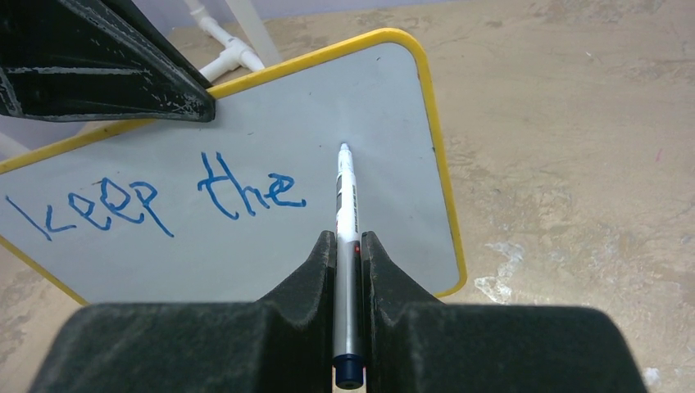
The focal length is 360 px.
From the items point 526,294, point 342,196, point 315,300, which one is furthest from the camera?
point 526,294

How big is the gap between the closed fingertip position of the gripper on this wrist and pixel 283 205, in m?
0.09

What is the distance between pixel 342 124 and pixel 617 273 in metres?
0.25

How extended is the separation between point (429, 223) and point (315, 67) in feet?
0.41

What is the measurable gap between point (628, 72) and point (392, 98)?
35.2cm

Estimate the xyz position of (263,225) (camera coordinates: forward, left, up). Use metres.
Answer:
(0.237, 0.061, -0.016)

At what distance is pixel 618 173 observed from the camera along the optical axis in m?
0.33

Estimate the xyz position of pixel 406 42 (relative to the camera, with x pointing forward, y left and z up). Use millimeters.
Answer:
(171, -25, 76)

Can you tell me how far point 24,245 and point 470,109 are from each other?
0.43 meters

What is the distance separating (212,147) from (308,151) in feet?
0.18

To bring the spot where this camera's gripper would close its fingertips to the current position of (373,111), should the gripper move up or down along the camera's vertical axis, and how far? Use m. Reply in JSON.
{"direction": "up", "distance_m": 0.075}

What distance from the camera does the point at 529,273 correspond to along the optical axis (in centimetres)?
29.9

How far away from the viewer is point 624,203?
308mm

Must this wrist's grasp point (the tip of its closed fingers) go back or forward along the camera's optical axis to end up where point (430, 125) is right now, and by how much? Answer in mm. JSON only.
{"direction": "forward", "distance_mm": 50}

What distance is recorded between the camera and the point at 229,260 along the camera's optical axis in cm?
25.5

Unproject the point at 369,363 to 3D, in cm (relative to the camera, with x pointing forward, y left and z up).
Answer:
(9.6, -0.4, -4.4)

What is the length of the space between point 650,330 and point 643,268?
0.161 feet

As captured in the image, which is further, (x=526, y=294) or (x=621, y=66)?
(x=621, y=66)

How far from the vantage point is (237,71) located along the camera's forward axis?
0.62 meters

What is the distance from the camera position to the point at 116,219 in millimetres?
231

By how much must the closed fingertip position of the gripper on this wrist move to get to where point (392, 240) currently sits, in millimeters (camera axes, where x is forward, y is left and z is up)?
(102, -28, -1)

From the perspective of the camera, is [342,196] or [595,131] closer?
[342,196]

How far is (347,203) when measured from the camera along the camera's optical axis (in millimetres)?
161

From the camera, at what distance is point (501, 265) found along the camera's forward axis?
30.9cm

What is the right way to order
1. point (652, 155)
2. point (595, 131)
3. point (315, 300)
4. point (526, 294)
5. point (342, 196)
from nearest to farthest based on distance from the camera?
point (315, 300), point (342, 196), point (526, 294), point (652, 155), point (595, 131)

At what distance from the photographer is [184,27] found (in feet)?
2.61
